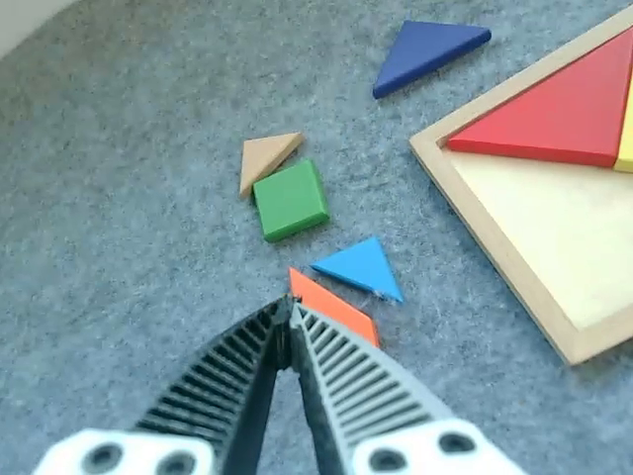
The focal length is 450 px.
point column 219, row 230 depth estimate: 9.9 in
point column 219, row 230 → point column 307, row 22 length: 5.7 in
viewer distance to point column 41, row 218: 12.1 in
